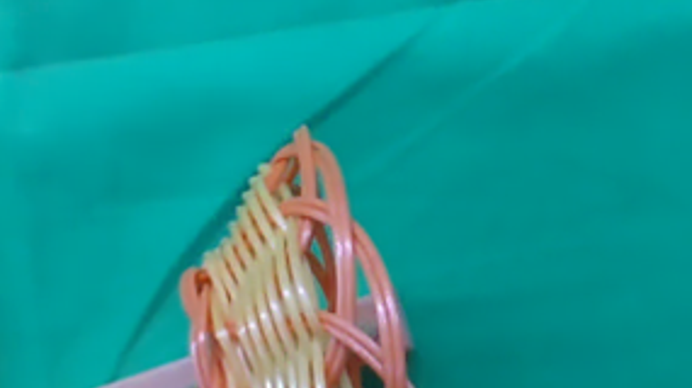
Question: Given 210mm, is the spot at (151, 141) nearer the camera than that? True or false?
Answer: False

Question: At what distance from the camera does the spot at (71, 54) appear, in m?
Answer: 0.390m

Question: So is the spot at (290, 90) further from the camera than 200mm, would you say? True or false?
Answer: True

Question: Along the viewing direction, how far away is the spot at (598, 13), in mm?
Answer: 356mm

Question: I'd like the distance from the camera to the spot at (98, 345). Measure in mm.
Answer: 388mm

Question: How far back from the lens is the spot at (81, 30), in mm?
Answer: 390mm

